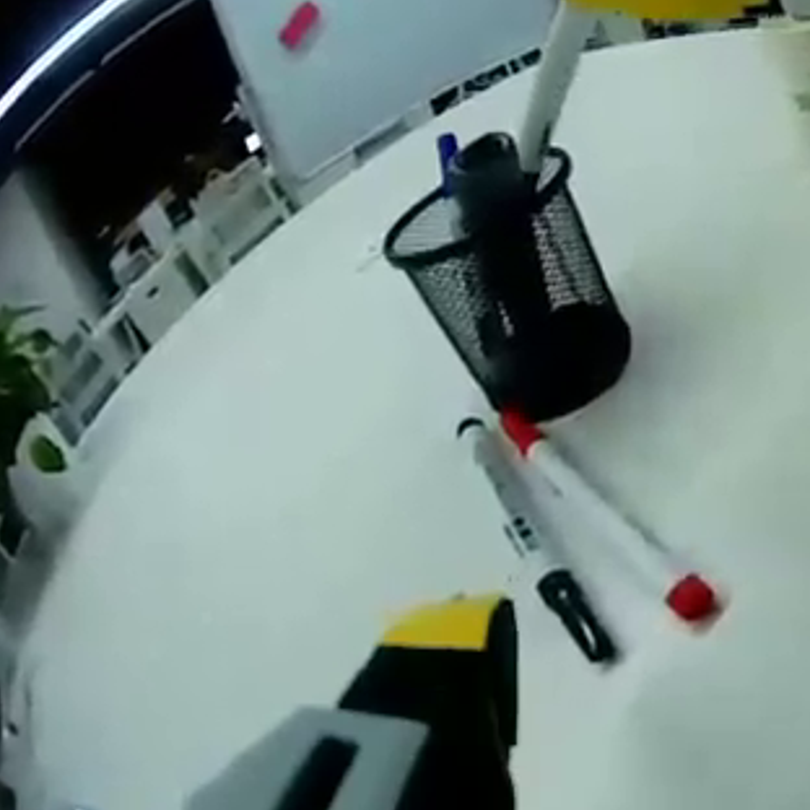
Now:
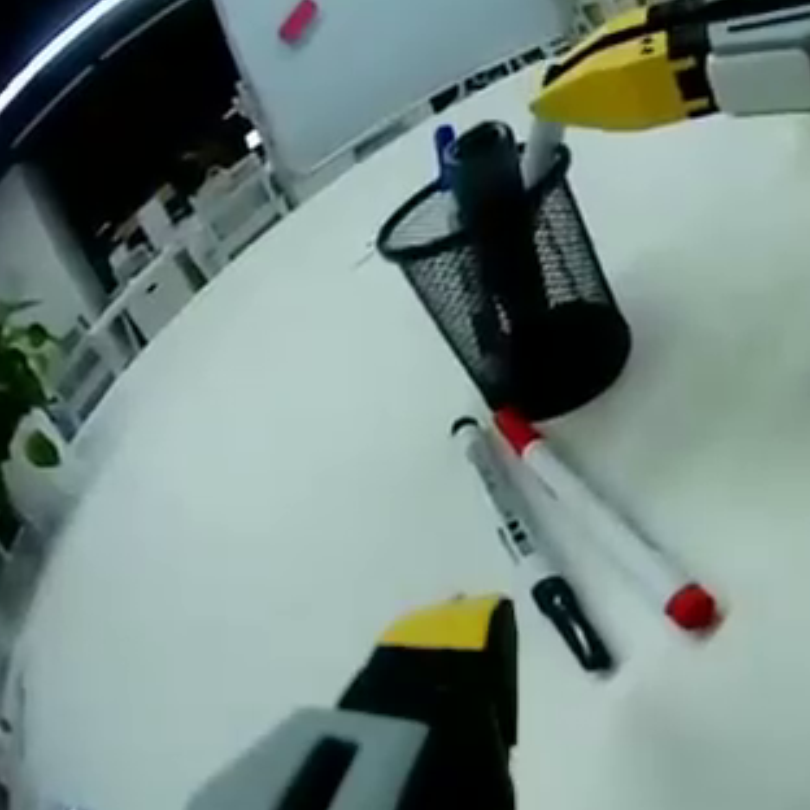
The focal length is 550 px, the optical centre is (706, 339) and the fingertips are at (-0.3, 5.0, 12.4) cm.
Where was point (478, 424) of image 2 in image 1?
[484, 424]
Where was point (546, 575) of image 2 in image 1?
[551, 569]
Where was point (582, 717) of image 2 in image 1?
[587, 710]
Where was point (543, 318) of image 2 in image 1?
[546, 320]
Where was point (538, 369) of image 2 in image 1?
[541, 371]
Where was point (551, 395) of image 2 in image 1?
[554, 396]
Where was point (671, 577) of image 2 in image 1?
[672, 571]
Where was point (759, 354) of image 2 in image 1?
[763, 353]
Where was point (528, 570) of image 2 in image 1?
[533, 565]
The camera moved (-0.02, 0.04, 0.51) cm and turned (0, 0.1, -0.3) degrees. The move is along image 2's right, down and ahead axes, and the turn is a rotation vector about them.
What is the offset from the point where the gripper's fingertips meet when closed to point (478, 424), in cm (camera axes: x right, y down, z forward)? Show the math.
Match in image 1: (484, 424)
Lens distortion: too large to triangulate
Depth ≈ 23.5 cm
Right of the camera ≈ -10.5 cm
Down from the camera ≈ 3.9 cm
From the fingertips = (right, down, depth) − fingertips = (-10.5, 3.9, 23.5) − (-0.3, 5.0, 12.4) = (-10.2, -1.1, 11.1) cm
Would the fingertips close on that exact spot? no
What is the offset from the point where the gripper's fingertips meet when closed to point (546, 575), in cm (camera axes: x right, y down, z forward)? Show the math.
Match in image 1: (551, 569)
Lens distortion: too large to triangulate
Depth ≈ 16.4 cm
Right of the camera ≈ -5.3 cm
Down from the camera ≈ 7.8 cm
From the fingertips = (right, down, depth) − fingertips = (-5.3, 7.8, 16.4) − (-0.3, 5.0, 12.4) = (-5.0, 2.8, 4.0) cm
Would the fingertips close on that exact spot? no
